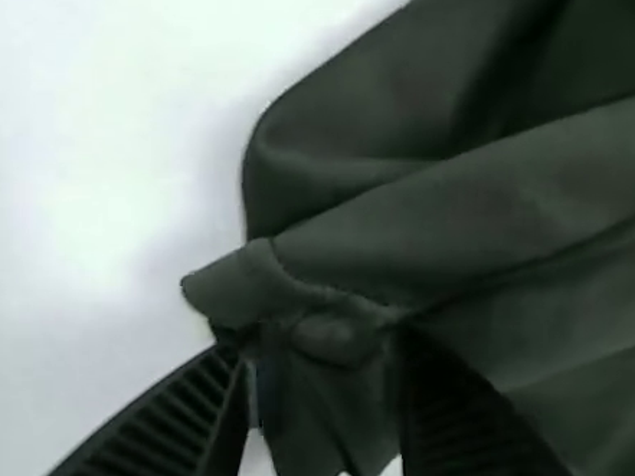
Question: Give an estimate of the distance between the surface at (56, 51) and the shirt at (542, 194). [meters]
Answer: 0.105 meters

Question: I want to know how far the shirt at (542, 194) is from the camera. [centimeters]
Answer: 12.2 centimeters

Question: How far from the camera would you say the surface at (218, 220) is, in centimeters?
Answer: 14.7 centimeters

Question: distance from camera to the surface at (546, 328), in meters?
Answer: 0.133 meters

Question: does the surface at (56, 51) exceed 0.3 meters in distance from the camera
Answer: no

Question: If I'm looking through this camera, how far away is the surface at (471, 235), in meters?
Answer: 0.125 meters

